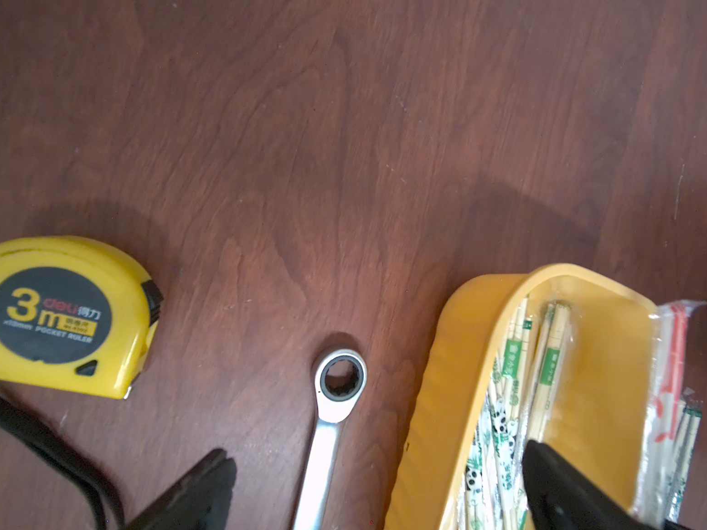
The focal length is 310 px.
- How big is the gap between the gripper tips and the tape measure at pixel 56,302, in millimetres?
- 129 millimetres
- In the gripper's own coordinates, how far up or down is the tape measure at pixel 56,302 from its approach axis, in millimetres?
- Up: 30 millimetres
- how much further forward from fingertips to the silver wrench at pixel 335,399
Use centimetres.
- 6.4 centimetres
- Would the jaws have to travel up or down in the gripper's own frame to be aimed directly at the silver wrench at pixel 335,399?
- Down
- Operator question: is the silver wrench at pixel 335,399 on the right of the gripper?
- No
